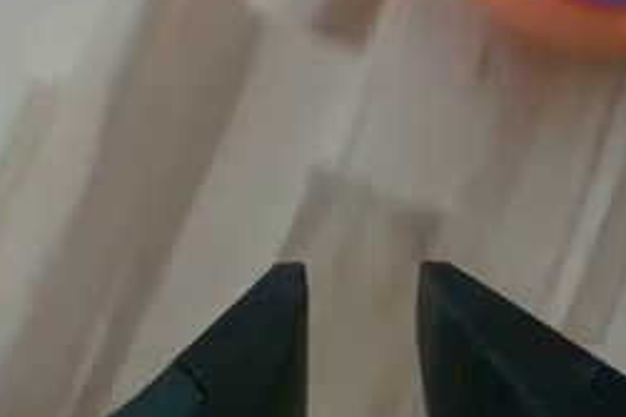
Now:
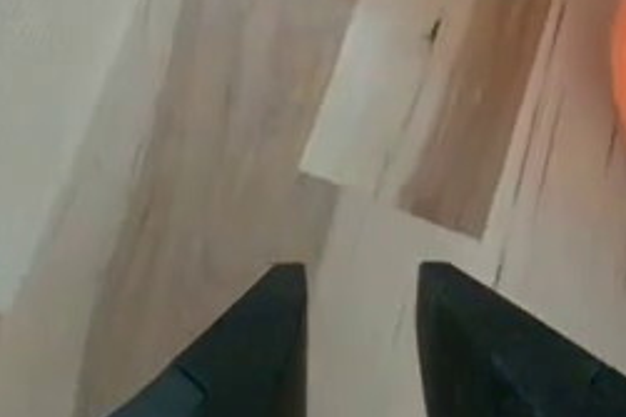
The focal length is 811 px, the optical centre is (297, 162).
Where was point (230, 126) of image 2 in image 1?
out of view
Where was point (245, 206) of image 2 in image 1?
[207, 26]
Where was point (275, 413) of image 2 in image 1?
on the gripper
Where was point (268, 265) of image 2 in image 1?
[218, 63]
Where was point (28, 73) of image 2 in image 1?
out of view
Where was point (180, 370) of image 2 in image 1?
on the gripper
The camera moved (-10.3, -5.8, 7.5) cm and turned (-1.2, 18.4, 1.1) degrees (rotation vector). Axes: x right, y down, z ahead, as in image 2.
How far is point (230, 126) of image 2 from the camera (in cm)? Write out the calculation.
Same point in image 1: out of view, so can't triangulate
Depth ≈ 17.1 cm
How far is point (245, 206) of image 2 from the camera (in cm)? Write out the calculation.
Same point in image 1: (207, 26)
Lens distortion: small
With the camera's turn undone = (207, 26) rotated by (1.2, -18.4, -1.1) degrees = (-81, -1)
Parallax in x = -81 − 245 = -326 px
Pixels from centre = -81 − 297 = -378 px
Depth = (focal length × move right − pixels from centre × move ahead) ÷ parallax = (811 × (-10.3) − (-378) × 7.5) ÷ (-326) = (-8353.3 − (-2835)) ÷ (-326) = -5518.3 ÷ (-326) = 16.9 cm
